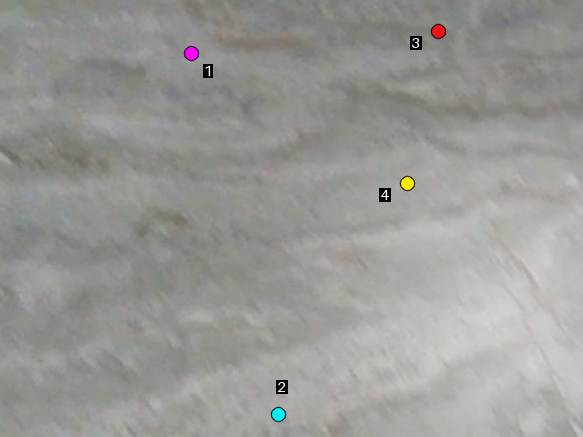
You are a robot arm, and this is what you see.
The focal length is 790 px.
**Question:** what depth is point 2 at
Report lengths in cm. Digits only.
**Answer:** 19.3

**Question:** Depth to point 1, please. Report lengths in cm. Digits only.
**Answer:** 29.7

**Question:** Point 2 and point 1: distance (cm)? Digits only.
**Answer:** 15.1

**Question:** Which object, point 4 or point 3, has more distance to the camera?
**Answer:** point 3

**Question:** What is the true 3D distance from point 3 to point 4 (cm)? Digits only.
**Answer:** 8.1

